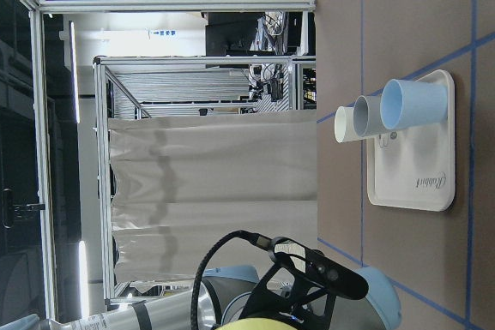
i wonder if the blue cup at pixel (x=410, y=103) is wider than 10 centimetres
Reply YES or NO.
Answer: NO
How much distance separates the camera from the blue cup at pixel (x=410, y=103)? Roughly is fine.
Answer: 58 centimetres
